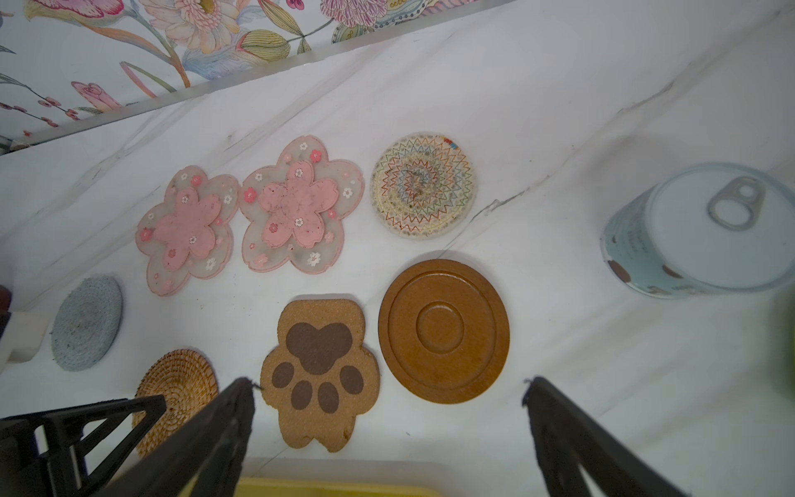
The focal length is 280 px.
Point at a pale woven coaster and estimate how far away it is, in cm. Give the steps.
Location: (424, 185)
Opposite edges: (376, 211), (468, 160)
Size in pixels = √((468 - 376)² + (211 - 160)²) = 105 px
Real size ≈ 10.1 cm
Depth = focal length × real size / size in pixels = 280 × 10.1 / 105 = 26.9 cm
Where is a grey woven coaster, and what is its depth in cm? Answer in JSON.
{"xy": [88, 322], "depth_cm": 34.1}
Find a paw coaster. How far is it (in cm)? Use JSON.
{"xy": [321, 370], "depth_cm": 25.5}
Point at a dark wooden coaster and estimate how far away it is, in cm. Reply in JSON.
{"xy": [443, 331], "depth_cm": 23.7}
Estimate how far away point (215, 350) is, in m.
0.294
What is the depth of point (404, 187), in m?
0.279
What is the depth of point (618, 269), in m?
0.213
